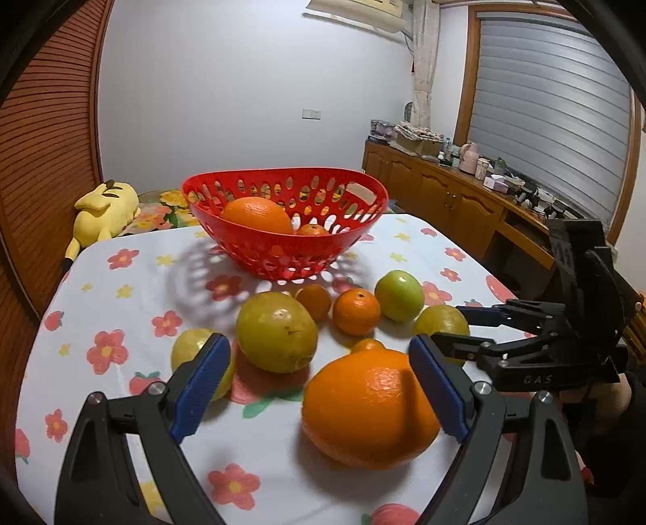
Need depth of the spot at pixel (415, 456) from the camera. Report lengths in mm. 100mm
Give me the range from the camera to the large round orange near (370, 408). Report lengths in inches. 4.1in
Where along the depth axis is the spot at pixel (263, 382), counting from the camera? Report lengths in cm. 18.2cm
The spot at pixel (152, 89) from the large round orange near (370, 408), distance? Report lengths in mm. 2286mm
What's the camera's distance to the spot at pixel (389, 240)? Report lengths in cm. 40.9cm
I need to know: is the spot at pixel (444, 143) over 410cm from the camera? No
